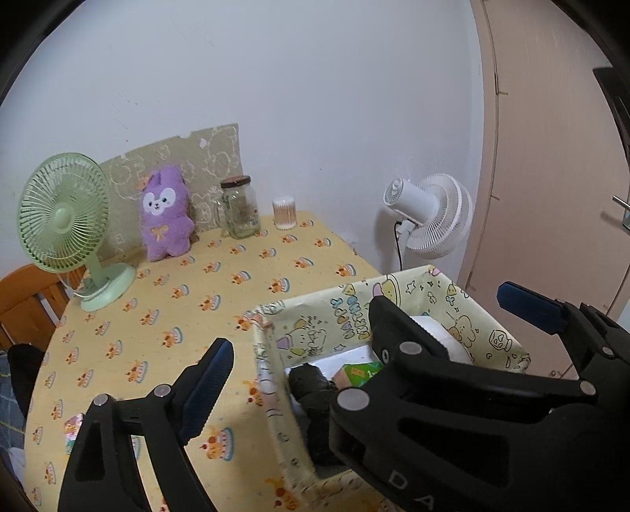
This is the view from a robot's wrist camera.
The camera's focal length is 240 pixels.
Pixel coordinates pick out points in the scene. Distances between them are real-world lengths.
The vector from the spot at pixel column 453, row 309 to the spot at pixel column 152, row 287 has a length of 51.0 cm.
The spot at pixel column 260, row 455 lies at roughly 17.7 cm from the camera.
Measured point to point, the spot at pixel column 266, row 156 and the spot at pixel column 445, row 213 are 53.7 cm apart.
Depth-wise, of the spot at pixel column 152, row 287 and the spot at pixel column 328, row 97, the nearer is the spot at pixel column 152, row 287.
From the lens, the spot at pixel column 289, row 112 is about 55.0 cm away.
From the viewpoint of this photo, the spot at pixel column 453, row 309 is 21.5 cm away.
